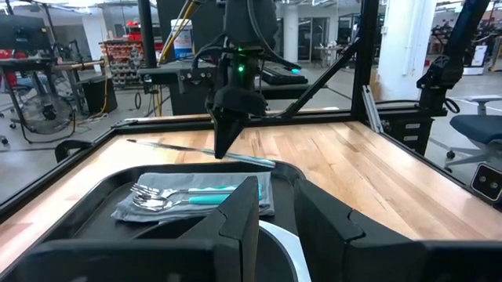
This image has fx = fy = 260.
How big is the gap between the gripper tips and the grey napkin at x=163, y=214? I need it in cm. Format: JSON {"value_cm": 29.6}
